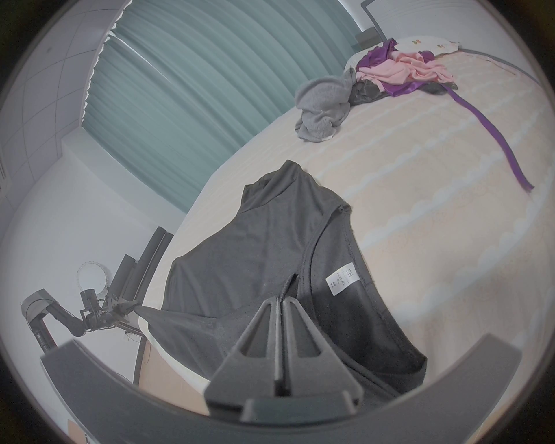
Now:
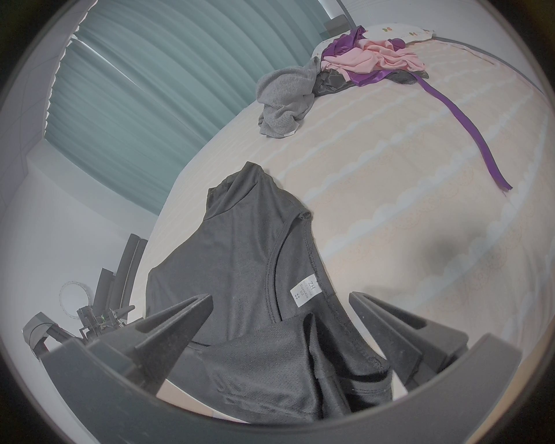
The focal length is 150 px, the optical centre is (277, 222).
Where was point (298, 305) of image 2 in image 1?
[334, 293]
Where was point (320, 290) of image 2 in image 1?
[358, 278]
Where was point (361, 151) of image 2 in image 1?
[398, 153]
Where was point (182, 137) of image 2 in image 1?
[217, 140]
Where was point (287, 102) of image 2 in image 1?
[326, 108]
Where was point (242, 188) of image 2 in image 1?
[280, 184]
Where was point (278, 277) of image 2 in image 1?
[314, 266]
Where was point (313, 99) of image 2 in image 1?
[349, 108]
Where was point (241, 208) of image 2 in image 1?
[278, 202]
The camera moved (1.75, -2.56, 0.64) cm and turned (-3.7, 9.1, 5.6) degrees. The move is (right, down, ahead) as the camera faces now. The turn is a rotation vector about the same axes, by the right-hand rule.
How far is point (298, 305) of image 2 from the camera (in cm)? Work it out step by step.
In image 1: (334, 293)
Lens distortion: too large to triangulate
Depth ≈ 12.9 cm
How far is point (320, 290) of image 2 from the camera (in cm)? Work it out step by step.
In image 1: (358, 278)
Lens distortion: too large to triangulate
Depth ≈ 12.4 cm
